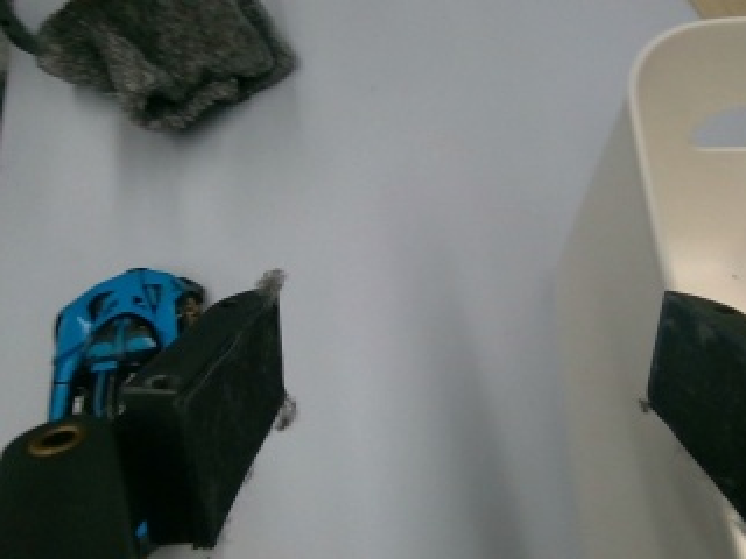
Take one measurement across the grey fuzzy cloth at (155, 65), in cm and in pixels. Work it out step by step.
Real size ≈ 15.6 cm
Edge pixels: (40, 65), (292, 65)
Size in pixels = 292 - 40 = 252 px
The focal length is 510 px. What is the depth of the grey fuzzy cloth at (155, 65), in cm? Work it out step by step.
Distance = focal length × real size / size in pixels = 510 × 15.6 / 252 = 31.6 cm
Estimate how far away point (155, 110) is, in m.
0.30
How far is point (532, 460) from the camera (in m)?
0.25
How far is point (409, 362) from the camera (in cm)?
26.9
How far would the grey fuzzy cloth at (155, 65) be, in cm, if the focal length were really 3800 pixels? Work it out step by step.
Distance = focal length × real size / size in pixels = 3800 × 15.6 / 252 = 235.2 cm
